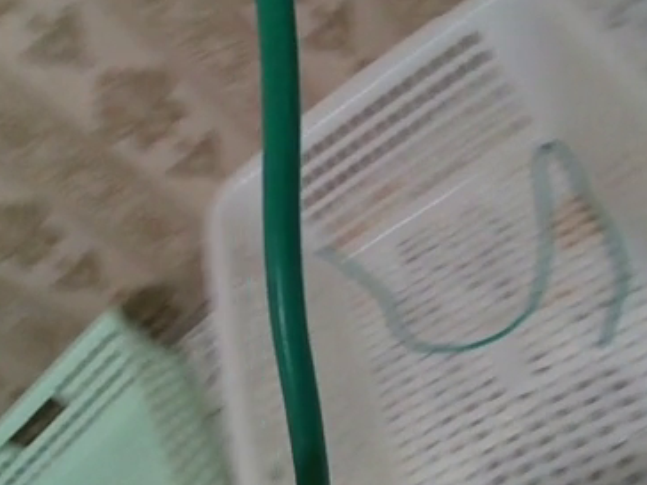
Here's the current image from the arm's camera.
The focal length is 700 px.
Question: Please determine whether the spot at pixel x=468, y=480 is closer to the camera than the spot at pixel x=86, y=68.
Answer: Yes

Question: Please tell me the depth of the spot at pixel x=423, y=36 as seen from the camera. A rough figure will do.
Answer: 45 cm

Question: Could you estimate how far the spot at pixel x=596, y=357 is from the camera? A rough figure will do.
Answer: 38 cm

